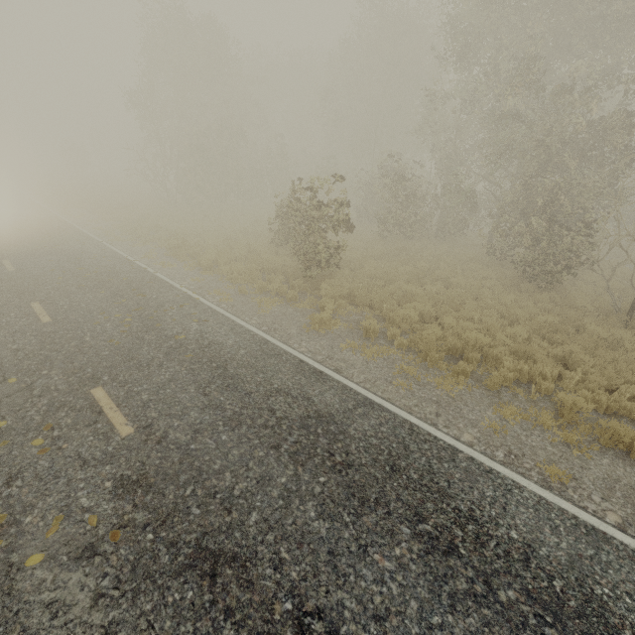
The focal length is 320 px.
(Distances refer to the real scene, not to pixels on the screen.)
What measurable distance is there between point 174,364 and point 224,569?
411 centimetres

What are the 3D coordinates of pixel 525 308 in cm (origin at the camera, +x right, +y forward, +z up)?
(709, 1083, 32)

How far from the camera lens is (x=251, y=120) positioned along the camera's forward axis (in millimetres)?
30516

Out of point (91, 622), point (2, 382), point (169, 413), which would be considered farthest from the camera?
point (2, 382)

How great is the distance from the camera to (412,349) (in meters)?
8.09

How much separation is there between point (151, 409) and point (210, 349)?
2.05 metres

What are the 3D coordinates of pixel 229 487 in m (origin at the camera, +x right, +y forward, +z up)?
(-1.15, 4.18, -2.24)

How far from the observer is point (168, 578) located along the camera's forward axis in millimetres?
3242

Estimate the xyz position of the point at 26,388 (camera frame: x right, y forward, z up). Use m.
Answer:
(-5.16, 5.62, -1.26)

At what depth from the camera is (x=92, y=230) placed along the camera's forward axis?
17531mm

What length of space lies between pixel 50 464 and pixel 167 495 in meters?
1.78

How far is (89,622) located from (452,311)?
10.1 meters

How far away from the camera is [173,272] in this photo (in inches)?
485

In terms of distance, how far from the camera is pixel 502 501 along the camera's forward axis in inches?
171

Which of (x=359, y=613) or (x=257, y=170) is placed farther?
(x=257, y=170)

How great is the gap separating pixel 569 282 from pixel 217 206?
24.5 m

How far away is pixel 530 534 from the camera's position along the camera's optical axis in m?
3.95

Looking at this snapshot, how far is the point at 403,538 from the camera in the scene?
3762 mm

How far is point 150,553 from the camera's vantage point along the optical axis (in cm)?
344

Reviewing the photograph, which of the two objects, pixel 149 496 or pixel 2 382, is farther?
pixel 2 382

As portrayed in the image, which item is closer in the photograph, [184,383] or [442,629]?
[442,629]

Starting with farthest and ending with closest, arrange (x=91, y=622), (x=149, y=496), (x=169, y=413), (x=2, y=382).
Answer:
(x=2, y=382) → (x=169, y=413) → (x=149, y=496) → (x=91, y=622)

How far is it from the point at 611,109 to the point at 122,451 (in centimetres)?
3432
